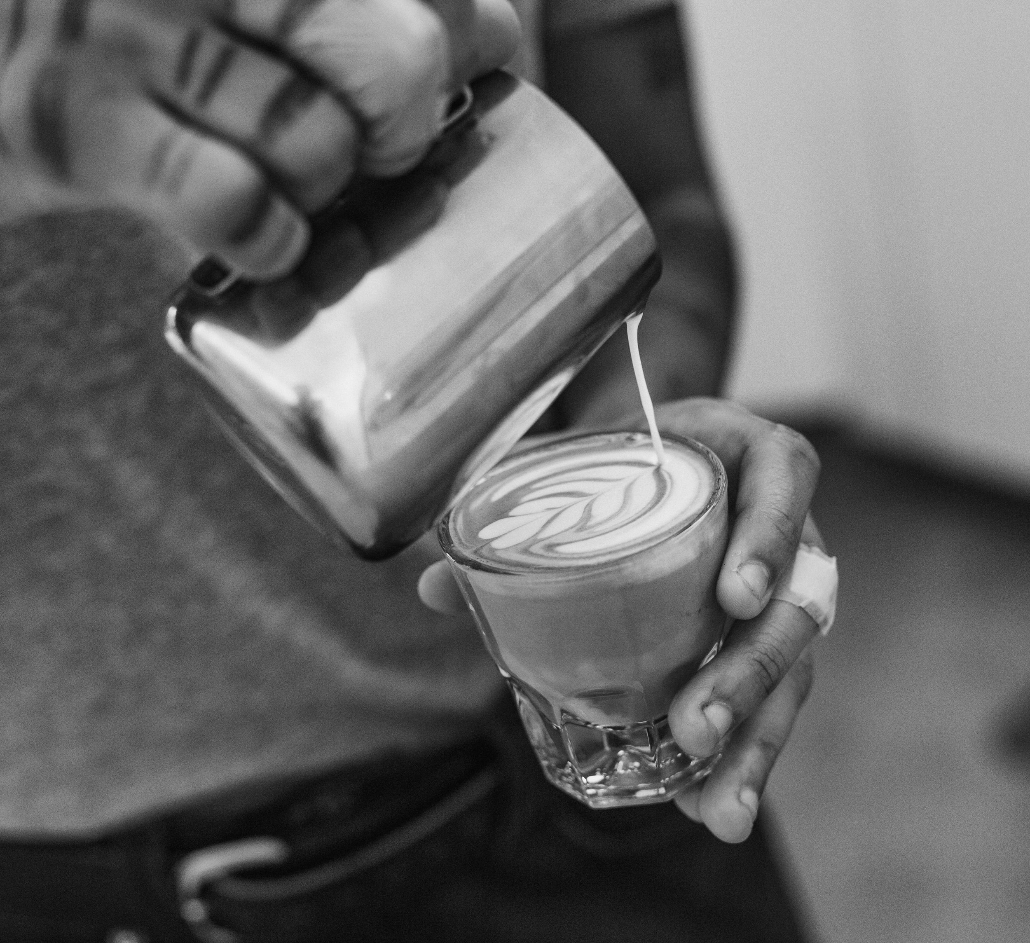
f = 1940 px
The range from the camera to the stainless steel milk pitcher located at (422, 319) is 17.2 inches.
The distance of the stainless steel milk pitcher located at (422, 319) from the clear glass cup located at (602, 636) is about 4.1 inches.
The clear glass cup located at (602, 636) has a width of 2.5 inches.
